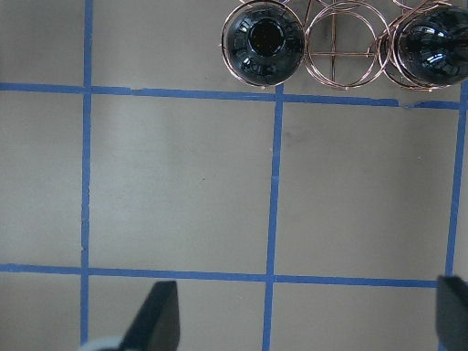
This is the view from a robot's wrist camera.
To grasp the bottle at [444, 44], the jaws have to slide right.
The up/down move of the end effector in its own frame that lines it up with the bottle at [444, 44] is 0.113m up.
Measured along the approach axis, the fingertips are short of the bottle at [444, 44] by 0.204m.
